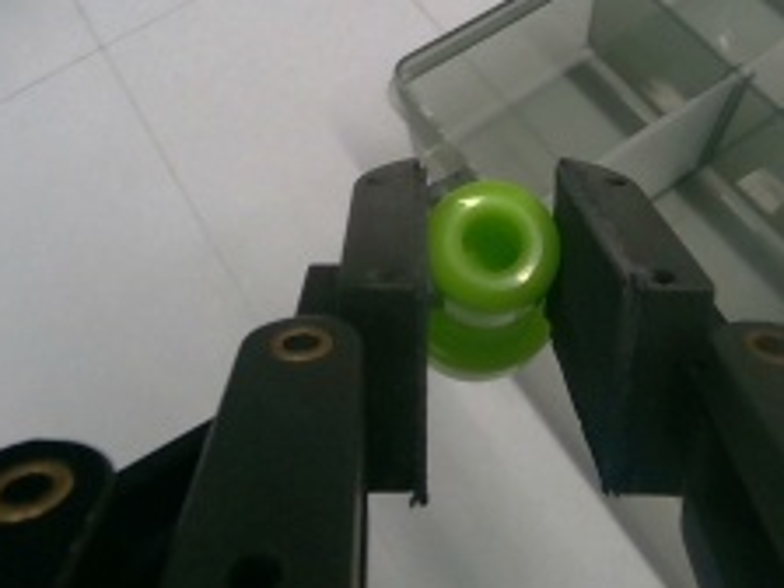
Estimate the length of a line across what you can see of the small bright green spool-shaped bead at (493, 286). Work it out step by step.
Physical size ≈ 2.5 cm
Opposite edges: (493, 183), (493, 372)
Size in pixels = 372 − 183 = 189 px
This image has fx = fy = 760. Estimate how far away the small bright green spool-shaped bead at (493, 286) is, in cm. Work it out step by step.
Depth = focal length × physical size ÷ size in pixels = 760 × 2.5 ÷ 189 = 10.1 cm
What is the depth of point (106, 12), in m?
0.255
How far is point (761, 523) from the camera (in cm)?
5.7
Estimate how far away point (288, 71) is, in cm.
23.6
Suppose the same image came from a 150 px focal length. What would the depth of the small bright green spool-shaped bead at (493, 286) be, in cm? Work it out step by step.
Depth = focal length × physical size ÷ size in pixels = 150 × 2.5 ÷ 189 = 2.0 cm
